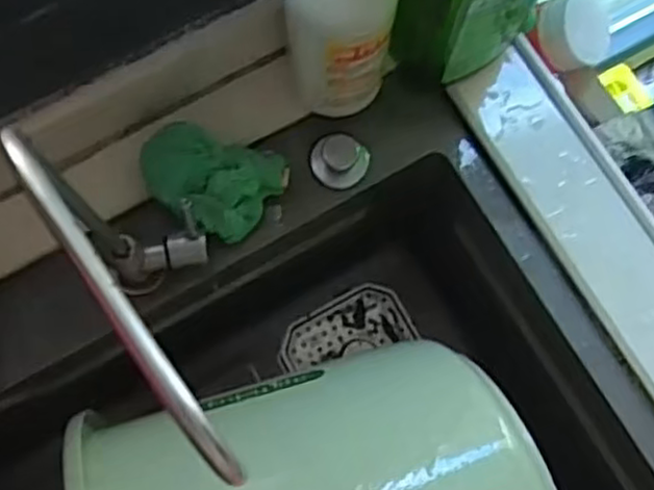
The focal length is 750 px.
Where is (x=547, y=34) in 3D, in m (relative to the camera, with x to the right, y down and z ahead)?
(0.193, -0.184, 0.656)

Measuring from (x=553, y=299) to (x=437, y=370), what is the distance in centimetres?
9.9

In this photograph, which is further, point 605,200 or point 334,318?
point 334,318

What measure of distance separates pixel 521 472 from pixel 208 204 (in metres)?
0.272

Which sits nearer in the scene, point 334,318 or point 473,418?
point 473,418

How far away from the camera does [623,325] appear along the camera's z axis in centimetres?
52.8

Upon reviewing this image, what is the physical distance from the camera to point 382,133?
1.852 ft

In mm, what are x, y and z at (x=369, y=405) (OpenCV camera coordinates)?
(29, 110, 514)

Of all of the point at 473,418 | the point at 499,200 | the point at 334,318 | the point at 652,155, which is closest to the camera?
the point at 473,418

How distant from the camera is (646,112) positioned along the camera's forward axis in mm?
722

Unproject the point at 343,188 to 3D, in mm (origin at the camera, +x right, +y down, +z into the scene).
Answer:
(12, -42, 559)

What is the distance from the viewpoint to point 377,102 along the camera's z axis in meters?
0.565

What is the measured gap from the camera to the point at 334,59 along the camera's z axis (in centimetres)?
46.7

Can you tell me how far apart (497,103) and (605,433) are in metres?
0.257

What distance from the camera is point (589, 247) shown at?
1.776 feet

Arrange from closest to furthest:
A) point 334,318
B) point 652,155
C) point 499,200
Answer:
point 499,200, point 652,155, point 334,318

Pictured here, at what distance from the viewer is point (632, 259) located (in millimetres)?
535

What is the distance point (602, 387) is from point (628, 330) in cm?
4.4

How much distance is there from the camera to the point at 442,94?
0.565 metres

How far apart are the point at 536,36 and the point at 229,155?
0.315 metres

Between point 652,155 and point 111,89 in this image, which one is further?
point 652,155

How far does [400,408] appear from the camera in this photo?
1.671 ft

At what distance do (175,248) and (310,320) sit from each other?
0.880ft
